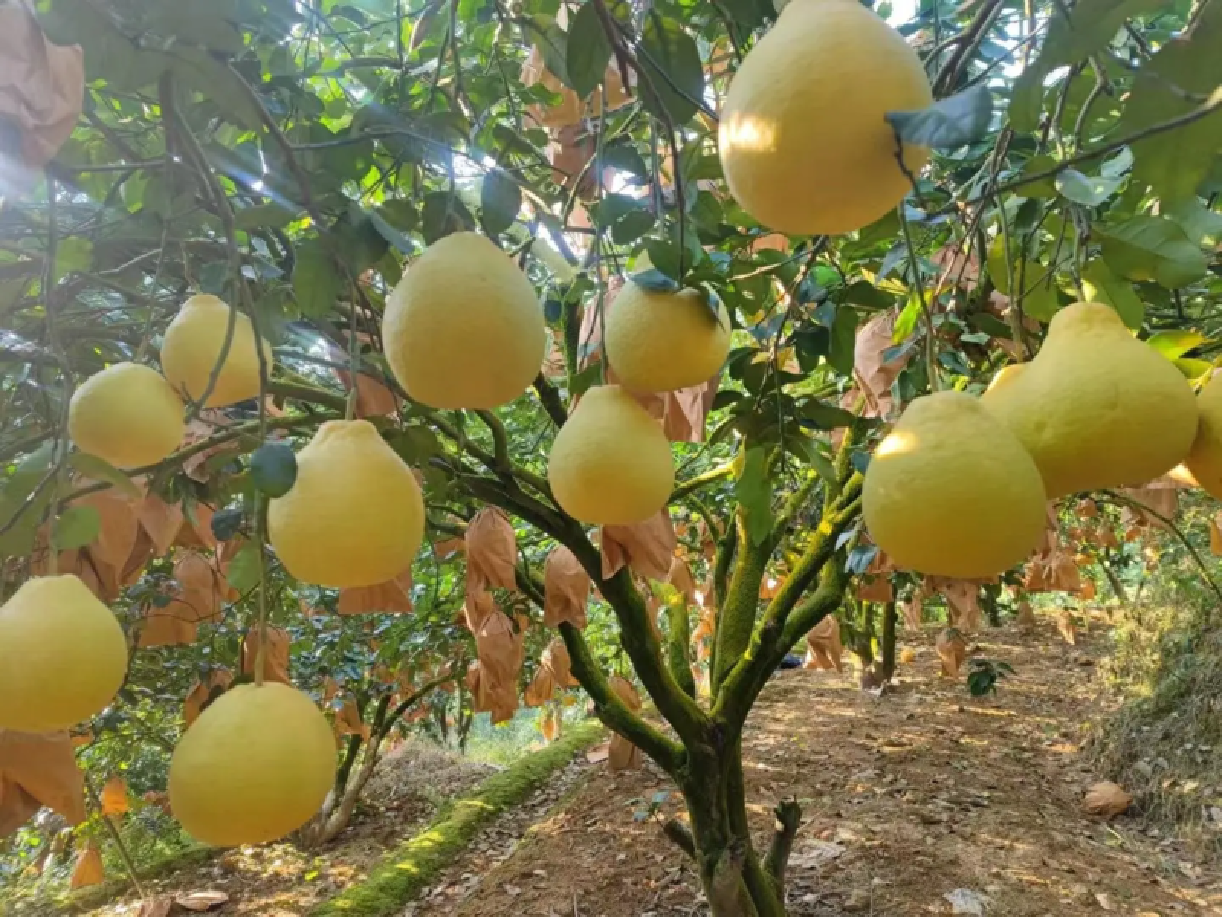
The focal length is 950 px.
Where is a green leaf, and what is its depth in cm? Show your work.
Pixel: (1154, 251)
Edges: (1099, 234), (1207, 268)
Apparent size = sqrt((1207 - 1099)**2 + (268 - 234)**2) = 113 px
Real size ~ 9.8 cm
Distance = focal length * real size / apparent size = 950 * 9.8 / 113 = 82.4 cm
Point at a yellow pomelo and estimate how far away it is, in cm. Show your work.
Pixel: (1097, 405)
Edges: (1022, 370), (1189, 448)
Apparent size = sqrt((1189 - 1022)**2 + (448 - 370)**2) = 184 px
Real size ~ 13.7 cm
Distance = focal length * real size / apparent size = 950 * 13.7 / 184 = 70.7 cm
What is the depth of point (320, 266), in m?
0.945
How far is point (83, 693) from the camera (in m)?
0.778
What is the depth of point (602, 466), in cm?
93.0
